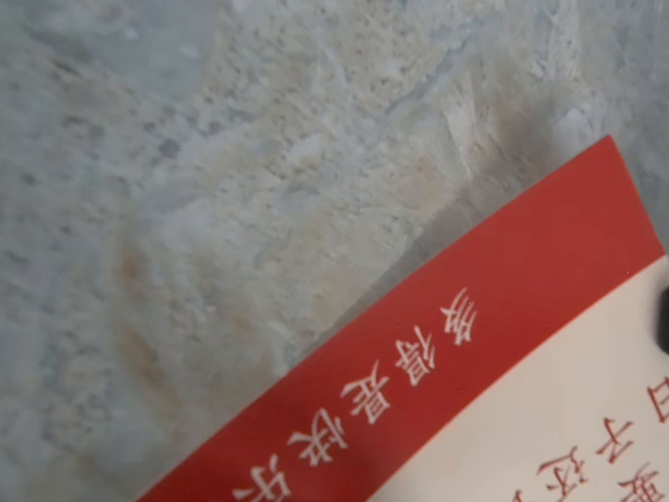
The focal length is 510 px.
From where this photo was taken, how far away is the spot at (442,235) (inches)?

4.4 inches

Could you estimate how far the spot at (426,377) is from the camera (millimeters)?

103 millimeters

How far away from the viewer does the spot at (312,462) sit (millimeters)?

93 millimeters

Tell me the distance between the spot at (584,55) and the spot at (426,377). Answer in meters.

0.099 meters

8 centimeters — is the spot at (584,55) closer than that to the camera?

no

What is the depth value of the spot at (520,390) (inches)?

4.3 inches

